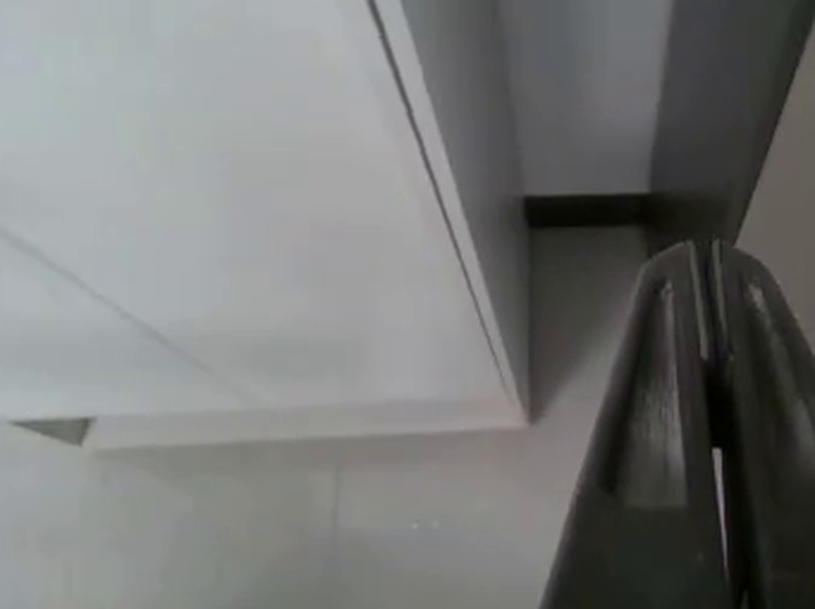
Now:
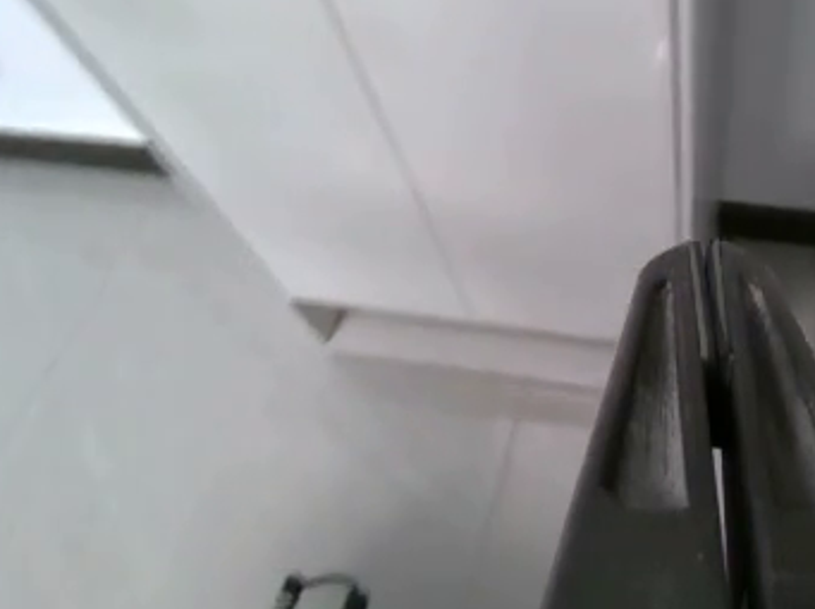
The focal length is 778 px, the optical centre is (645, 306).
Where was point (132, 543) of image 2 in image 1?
out of view
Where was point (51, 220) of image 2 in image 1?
out of view
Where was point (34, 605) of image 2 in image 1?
out of view
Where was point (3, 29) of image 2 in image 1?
out of view
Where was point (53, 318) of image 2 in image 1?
out of view
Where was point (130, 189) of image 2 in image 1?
out of view
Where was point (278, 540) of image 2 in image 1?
out of view
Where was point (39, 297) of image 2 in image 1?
out of view
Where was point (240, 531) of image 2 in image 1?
out of view
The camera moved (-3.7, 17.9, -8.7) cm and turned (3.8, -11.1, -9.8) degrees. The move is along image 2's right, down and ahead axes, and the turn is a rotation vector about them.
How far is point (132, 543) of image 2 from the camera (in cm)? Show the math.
Match in image 1: out of view, so can't triangulate
Depth by eye ≈ 105.4 cm
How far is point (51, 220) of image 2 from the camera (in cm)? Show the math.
Match in image 1: out of view, so can't triangulate
Depth by eye ≈ 131.2 cm
